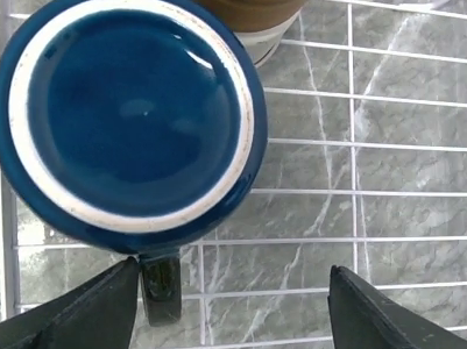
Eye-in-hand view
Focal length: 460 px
Question: What's the depth to the glossy dark blue mug at (127, 102)? (in centimeters) No need to be exact. Use a full sentence.
Answer: From the look of it, the glossy dark blue mug at (127, 102) is 13 cm from the camera.

Question: I need the width of the glossy dark blue mug at (127, 102). (in centimeters) No need to be exact. Use a full sentence.
Answer: The breadth of the glossy dark blue mug at (127, 102) is about 8 cm.

